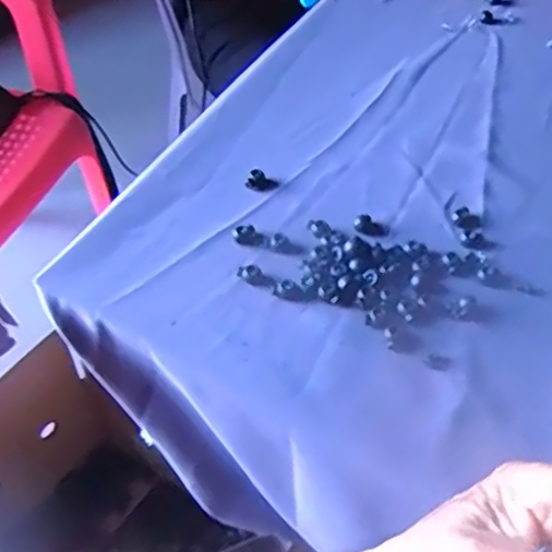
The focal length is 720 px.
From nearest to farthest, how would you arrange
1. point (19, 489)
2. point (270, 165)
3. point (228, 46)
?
point (270, 165)
point (19, 489)
point (228, 46)

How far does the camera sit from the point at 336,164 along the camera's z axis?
0.664m

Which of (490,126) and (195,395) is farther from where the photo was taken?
(490,126)

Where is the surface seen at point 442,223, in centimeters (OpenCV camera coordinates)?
(14.5, -4.6, 61.4)

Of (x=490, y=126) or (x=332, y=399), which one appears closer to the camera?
(x=332, y=399)

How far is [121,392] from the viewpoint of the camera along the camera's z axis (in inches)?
22.72

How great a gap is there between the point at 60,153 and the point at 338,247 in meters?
0.557

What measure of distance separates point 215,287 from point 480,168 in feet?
0.920

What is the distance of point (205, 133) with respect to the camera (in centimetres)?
69.4

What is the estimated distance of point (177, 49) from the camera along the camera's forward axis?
1130 millimetres

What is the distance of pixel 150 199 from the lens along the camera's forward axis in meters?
0.627

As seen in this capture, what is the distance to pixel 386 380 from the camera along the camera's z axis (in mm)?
515

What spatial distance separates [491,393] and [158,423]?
264mm

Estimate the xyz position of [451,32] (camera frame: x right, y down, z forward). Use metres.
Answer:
(0.204, -0.283, 0.812)

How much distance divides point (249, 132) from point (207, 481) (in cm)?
32.4

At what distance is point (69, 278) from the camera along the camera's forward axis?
22.42 inches

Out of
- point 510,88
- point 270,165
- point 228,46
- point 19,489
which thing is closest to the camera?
point 270,165

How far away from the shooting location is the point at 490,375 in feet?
1.697

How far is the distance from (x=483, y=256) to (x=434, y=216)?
59 mm

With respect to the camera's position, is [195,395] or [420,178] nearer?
[195,395]

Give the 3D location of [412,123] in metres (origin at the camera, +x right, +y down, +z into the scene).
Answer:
(0.138, -0.153, 0.705)

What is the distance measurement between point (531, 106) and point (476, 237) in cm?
21.8

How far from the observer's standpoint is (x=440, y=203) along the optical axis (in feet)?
2.073
